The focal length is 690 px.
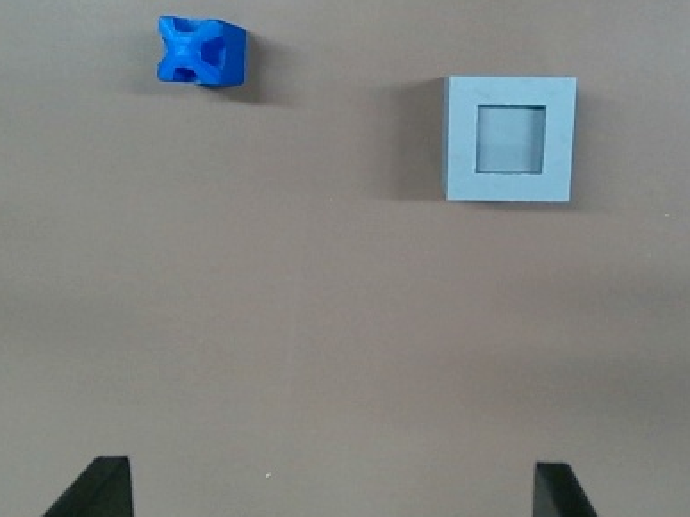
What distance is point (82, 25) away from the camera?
563 mm

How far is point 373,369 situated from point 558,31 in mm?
331

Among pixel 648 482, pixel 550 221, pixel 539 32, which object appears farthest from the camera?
pixel 648 482

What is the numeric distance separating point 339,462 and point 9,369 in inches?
12.29

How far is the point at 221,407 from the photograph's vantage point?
642 millimetres

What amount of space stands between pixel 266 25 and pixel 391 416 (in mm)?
358

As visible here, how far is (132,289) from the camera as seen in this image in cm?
61.8

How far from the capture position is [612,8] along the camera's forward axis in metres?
0.530

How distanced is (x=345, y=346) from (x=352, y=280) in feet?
0.201

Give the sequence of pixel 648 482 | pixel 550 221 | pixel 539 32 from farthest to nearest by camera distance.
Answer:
pixel 648 482, pixel 550 221, pixel 539 32

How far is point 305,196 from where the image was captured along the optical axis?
0.587m

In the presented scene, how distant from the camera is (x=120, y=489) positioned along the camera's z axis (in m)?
0.144

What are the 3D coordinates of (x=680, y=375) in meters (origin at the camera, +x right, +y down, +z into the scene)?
(0.302, 0.105, 0.604)

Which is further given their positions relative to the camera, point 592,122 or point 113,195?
point 113,195

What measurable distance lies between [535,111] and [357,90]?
15.0 cm

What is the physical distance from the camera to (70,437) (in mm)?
660

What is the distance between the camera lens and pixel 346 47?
1.815 ft

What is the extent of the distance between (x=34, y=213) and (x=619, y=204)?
0.502 meters

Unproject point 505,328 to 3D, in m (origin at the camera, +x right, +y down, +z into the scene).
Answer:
(0.142, 0.062, 0.605)

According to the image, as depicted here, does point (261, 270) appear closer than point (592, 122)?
No

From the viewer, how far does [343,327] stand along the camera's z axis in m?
0.614

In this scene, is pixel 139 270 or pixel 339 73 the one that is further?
pixel 139 270

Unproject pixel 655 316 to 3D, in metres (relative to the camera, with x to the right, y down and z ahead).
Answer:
(0.274, 0.051, 0.592)
